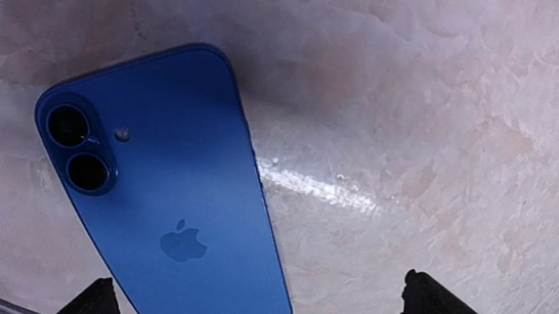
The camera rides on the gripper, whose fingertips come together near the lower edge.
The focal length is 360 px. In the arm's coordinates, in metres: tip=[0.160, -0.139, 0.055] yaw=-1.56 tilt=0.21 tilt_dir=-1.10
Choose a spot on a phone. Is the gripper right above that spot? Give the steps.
Phone: pixel (145, 135)
Spot straight below the gripper: (237, 212)
Offset right in the picture ≈ -0.030 m
Offset up in the picture ≈ 0.036 m
Picture right, in the arm's axes = (cos(yaw), sin(yaw)) = (cos(-1.56), sin(-1.56)) = (0.011, -1.000)
Picture up, in the arm's axes = (-sin(yaw), cos(yaw)) = (1.000, 0.011)
Move = offset right * picture right + offset up * picture up = -0.030 * (0.011, -1.000) + 0.036 * (1.000, 0.011) = (0.036, 0.030) m
New position = tip + move = (0.160, -0.139) + (0.036, 0.030) = (0.196, -0.109) m
Distance to move = sqrt(0.036^2 + 0.030^2) = 0.047 m
Lined up (within 0.02 m)? 0.047 >= 0.02, so no
